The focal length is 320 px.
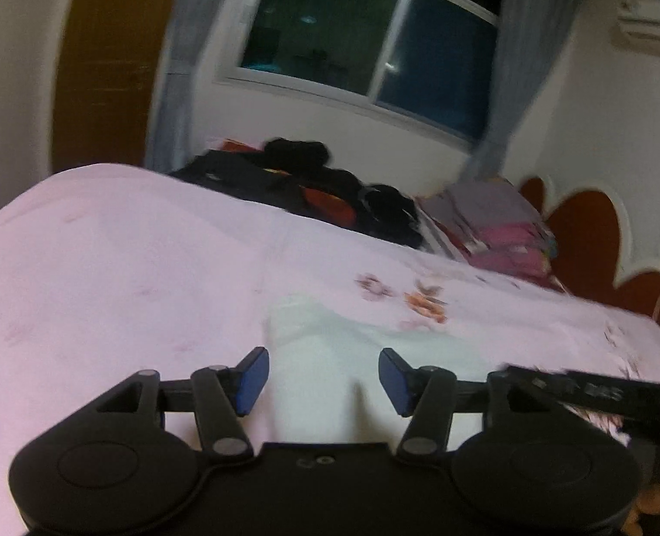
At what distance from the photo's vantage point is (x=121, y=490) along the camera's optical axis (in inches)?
1.49

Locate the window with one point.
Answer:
(368,49)

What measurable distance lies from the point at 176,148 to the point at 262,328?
1612mm

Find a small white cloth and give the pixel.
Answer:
(333, 351)

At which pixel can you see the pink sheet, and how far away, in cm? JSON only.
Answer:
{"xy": [117, 265], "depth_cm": 26.2}

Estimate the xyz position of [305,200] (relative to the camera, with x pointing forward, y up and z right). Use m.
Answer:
(1.056, 0.227, -0.082)

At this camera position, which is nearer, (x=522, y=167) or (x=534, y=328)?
(x=534, y=328)

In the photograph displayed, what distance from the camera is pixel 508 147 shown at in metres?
1.772

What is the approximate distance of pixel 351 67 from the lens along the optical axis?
1.569 metres

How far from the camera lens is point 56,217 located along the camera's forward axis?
0.276 metres

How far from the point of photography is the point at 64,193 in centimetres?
31.9

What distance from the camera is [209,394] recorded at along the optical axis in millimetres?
84

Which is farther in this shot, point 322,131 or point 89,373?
point 322,131

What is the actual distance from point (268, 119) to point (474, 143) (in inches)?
50.68

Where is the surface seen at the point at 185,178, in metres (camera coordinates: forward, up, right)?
(0.888, 0.276, -0.443)

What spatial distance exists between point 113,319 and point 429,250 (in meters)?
1.204

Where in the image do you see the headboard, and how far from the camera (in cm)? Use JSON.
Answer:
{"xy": [593, 239], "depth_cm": 122.3}

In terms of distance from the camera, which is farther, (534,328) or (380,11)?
(380,11)

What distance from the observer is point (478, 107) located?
1706 millimetres

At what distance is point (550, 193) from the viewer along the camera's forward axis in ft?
5.150

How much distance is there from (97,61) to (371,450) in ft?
7.204
